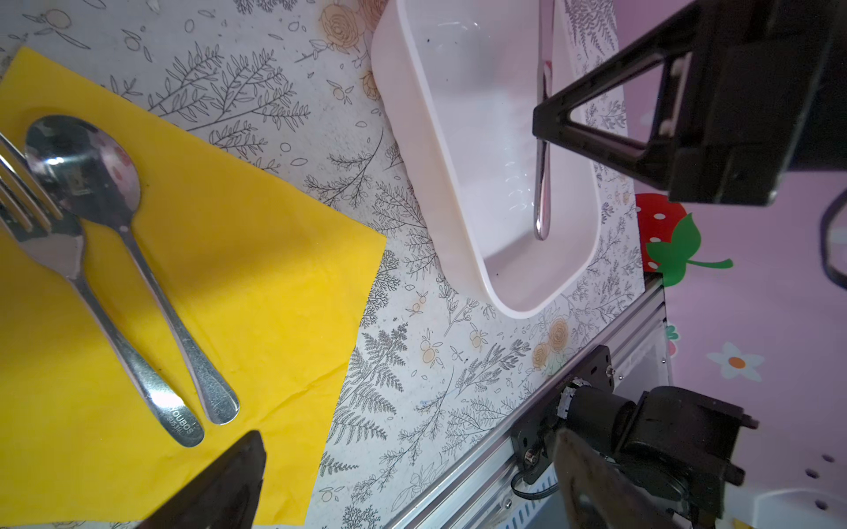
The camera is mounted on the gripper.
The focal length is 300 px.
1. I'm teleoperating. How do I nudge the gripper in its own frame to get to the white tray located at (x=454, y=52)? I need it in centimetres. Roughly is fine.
4cm to the right, then 14cm up, then 25cm forward
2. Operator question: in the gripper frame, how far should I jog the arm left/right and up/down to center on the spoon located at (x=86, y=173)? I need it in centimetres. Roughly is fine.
15cm to the left, then 7cm up
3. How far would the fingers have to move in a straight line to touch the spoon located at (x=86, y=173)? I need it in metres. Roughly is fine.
0.18m
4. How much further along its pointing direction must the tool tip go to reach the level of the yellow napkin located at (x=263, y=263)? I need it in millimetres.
112mm
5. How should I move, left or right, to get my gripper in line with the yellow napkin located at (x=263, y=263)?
Left
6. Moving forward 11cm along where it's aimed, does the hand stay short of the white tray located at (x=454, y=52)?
Yes
